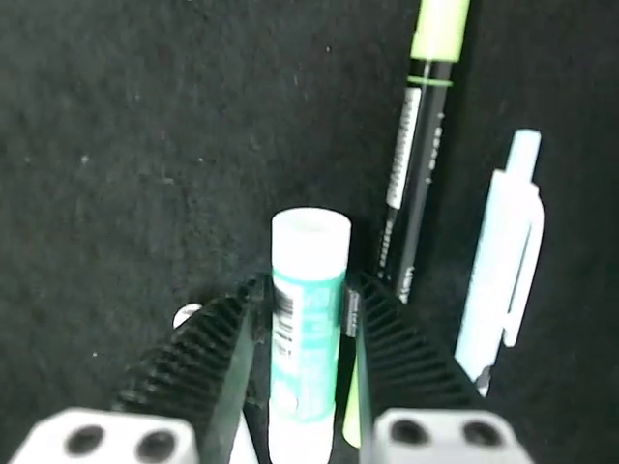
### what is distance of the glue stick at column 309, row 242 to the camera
10.8cm

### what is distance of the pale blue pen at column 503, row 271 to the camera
11.7cm

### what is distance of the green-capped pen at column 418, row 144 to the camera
10.6cm

